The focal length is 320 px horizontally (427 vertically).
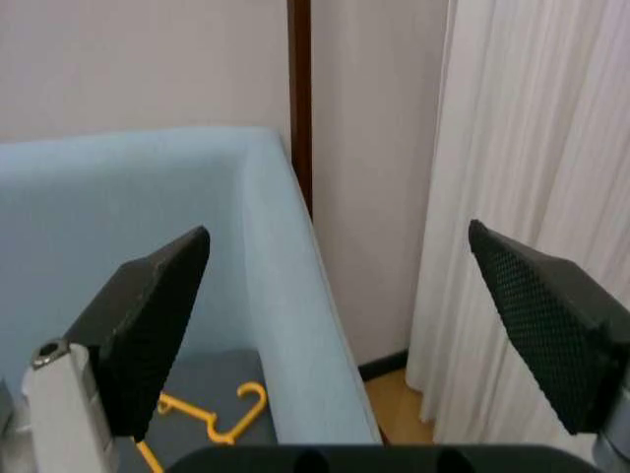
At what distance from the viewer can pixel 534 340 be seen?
3.44 inches

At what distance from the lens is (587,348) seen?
0.071 m

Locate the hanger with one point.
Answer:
(209,420)

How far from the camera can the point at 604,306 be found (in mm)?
76

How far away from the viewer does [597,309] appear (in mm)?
75

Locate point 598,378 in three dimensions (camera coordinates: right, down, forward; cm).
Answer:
(6.3, 2.3, 6.9)

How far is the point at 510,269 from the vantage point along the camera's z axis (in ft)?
0.315

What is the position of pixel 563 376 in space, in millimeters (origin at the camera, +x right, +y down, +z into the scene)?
(62, 26, 78)

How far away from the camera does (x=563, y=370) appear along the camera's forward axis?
0.256 feet

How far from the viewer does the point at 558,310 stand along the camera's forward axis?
3.08 inches

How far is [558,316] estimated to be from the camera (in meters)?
0.078
